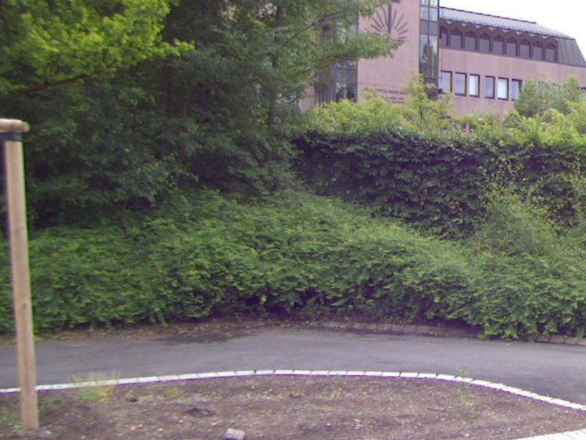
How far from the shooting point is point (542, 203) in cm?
1129

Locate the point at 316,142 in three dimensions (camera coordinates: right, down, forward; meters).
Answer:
(0.39, -1.20, 12.56)

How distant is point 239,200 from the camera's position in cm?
1094

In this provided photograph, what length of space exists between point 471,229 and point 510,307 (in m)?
2.26

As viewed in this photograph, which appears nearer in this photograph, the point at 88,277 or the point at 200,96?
the point at 88,277

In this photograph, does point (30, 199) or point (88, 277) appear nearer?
point (88, 277)

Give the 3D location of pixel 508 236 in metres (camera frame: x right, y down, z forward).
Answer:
(2.68, 0.20, 9.39)

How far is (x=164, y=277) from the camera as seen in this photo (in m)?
9.25

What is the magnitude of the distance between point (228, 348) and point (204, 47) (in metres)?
4.52

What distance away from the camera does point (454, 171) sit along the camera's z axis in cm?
1149

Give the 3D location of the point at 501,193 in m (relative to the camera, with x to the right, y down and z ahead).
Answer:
(2.70, -0.33, 9.80)

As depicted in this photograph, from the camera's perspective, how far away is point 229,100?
41.8 feet

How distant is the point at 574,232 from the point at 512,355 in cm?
313

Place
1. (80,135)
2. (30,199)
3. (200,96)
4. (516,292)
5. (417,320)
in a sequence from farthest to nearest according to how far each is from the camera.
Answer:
1. (200,96)
2. (80,135)
3. (30,199)
4. (417,320)
5. (516,292)

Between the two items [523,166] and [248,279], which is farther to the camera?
[523,166]

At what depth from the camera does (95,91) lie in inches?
374

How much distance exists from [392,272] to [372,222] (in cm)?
172

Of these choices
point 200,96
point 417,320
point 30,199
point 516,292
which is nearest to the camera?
point 516,292

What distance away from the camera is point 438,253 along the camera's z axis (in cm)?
941

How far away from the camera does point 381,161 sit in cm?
1178

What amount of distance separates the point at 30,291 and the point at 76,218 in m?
1.46

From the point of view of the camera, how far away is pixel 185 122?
10293 mm

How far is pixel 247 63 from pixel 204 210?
1937 millimetres
